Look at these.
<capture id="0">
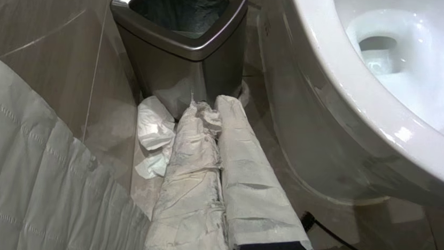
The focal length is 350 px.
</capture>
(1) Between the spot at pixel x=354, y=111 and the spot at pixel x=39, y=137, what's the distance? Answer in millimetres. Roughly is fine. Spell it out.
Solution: Three hundred five millimetres.
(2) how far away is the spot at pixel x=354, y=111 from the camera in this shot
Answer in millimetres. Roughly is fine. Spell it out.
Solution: Three hundred eighty millimetres.
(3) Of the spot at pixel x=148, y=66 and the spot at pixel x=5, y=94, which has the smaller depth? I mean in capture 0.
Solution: The spot at pixel x=5, y=94.
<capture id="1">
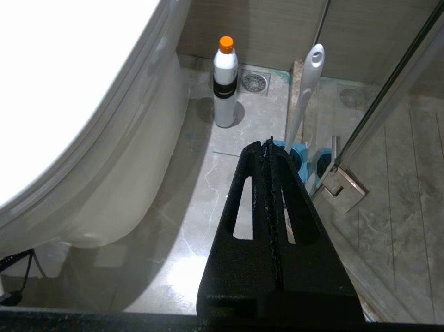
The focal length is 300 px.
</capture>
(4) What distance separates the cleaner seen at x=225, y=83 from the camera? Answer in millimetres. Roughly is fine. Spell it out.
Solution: Six hundred ninety-one millimetres.
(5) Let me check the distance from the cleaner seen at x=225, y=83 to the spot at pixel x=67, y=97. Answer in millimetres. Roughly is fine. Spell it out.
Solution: Four hundred three millimetres.
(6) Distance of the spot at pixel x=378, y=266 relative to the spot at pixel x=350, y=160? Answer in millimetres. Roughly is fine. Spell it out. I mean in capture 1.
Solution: Three hundred forty-eight millimetres.
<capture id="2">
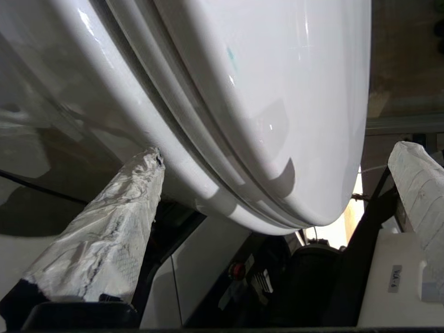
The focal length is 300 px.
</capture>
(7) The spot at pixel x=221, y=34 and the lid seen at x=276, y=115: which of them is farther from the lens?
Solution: The lid seen at x=276, y=115.
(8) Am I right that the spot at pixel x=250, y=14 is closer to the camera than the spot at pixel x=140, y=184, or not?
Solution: Nope.
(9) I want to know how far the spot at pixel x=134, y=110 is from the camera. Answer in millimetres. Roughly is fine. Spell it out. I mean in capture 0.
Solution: Eight hundred twenty-three millimetres.
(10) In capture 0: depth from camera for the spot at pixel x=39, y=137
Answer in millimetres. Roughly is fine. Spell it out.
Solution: Two hundred fifteen millimetres.
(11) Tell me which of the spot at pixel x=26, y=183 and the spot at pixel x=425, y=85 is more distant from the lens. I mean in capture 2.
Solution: The spot at pixel x=425, y=85.
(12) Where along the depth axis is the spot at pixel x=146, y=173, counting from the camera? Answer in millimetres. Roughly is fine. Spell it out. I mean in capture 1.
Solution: Six hundred fifty-five millimetres.
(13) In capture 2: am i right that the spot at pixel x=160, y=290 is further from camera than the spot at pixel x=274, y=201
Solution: Yep.
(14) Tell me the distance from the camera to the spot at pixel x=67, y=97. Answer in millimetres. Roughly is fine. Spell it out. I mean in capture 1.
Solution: Three hundred fifty-two millimetres.
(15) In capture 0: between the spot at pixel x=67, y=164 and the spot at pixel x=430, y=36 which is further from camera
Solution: The spot at pixel x=430, y=36.
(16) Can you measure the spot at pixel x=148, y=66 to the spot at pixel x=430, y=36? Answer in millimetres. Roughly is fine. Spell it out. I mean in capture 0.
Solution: Four hundred ninety-two millimetres.
